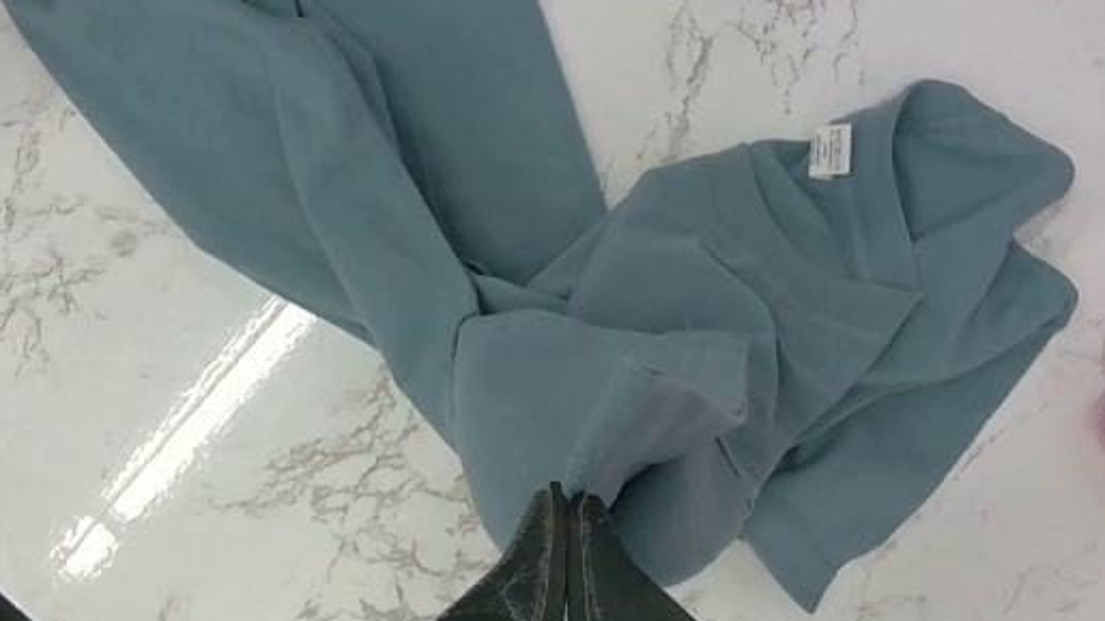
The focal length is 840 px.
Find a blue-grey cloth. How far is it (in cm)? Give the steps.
Pixel: (762, 351)
Endpoints: (8, 4), (981, 423)
Apparent span = sqrt((981 - 8)^2 + (423 - 4)^2) = 1059 px
Physical span ≈ 52.0 cm
Depth = focal length * physical span / apparent span = 840 * 52.0 / 1059 = 41.2 cm
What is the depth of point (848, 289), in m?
0.397
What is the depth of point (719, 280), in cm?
38.3
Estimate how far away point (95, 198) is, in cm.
41.8
